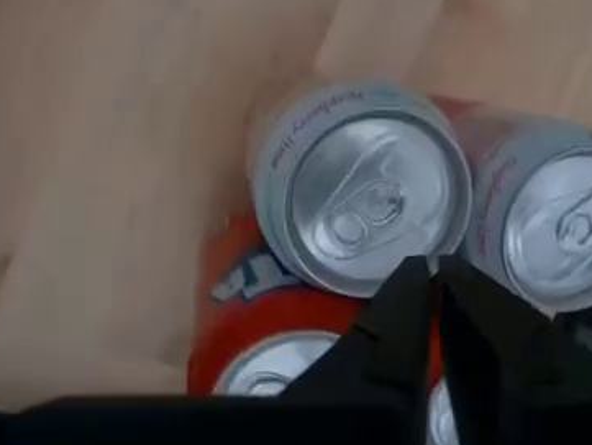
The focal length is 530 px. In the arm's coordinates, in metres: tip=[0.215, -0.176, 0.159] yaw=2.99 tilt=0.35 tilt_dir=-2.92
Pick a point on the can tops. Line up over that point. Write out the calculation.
Can tops: at (414, 243)
Where the gripper would land: (366, 228)
Gap right in the picture ~ 0.015 m
Gap up in the picture ~ -0.006 m
Picture right, in the arm's axes = (cos(yaw), sin(yaw)) = (cos(2.99), sin(2.99)) = (-0.989, 0.151)
Picture up, in the arm's axes = (-sin(yaw), cos(yaw)) = (-0.151, -0.989)
Move = gap right * picture right + gap up * picture up = 0.015 * (-0.989, 0.151) + (-0.006) * (-0.151, -0.989) = (-0.014, 0.008) m
Goal = tip + move = (0.215, -0.176) + (-0.014, 0.008) = (0.201, -0.168) m
Distance to move = sqrt((-0.014)**2 + 0.008**2) = 0.016 m
Lined up to begin with (within 0.02 m)? 0.016 < 0.02, so yes
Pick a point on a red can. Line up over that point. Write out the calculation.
Red can: at (259, 357)
Where the gripper would land: (366, 228)
Gap right in the picture ~ -0.030 m
Gap up in the picture ~ -0.036 m
Picture right, in the arm's axes = (cos(yaw), sin(yaw)) = (cos(2.99), sin(2.99)) = (-0.989, 0.151)
Picture up, in the arm's axes = (-sin(yaw), cos(yaw)) = (-0.151, -0.989)
Move = gap right * picture right + gap up * picture up = -0.030 * (-0.989, 0.151) + (-0.036) * (-0.151, -0.989) = (0.035, 0.031) m
Goal = tip + move = (0.215, -0.176) + (0.035, 0.031) = (0.250, -0.145) m
Distance to move = sqrt(0.035**2 + 0.031**2) = 0.047 m
Lined up to begin with (within 0.02 m)? 0.047 >= 0.02, so no
